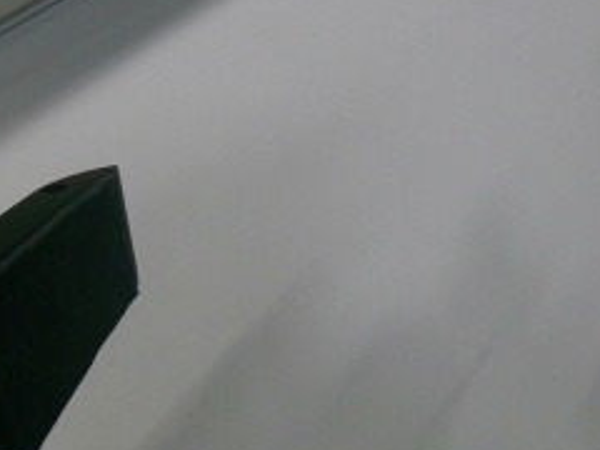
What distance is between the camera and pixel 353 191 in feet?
0.504

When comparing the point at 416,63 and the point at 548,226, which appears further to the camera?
the point at 416,63

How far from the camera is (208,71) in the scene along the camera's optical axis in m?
0.182

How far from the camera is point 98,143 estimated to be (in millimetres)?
169

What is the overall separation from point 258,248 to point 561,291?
79mm

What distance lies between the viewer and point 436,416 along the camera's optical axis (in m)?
0.121

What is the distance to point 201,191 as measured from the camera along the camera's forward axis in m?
0.157

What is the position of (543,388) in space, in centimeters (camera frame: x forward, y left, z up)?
(12.1, -5.6, -3.8)

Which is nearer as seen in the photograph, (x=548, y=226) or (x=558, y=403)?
(x=558, y=403)

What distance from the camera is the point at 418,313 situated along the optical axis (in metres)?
0.134

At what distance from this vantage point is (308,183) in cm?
15.6

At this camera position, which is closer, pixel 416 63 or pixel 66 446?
pixel 66 446

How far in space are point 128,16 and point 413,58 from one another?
0.104 m

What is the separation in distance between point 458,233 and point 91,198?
0.095m

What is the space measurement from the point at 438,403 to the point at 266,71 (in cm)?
11.7

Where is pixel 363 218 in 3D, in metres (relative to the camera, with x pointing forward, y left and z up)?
(0.149, -0.018, 0.002)

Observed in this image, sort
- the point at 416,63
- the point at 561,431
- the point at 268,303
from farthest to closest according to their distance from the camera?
the point at 416,63 → the point at 268,303 → the point at 561,431

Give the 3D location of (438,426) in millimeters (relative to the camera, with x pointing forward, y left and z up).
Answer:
(120, -31, -45)

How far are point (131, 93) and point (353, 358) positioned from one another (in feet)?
0.367

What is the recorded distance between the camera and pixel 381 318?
134mm

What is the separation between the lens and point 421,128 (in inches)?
6.44

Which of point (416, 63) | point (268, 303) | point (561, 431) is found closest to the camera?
point (561, 431)
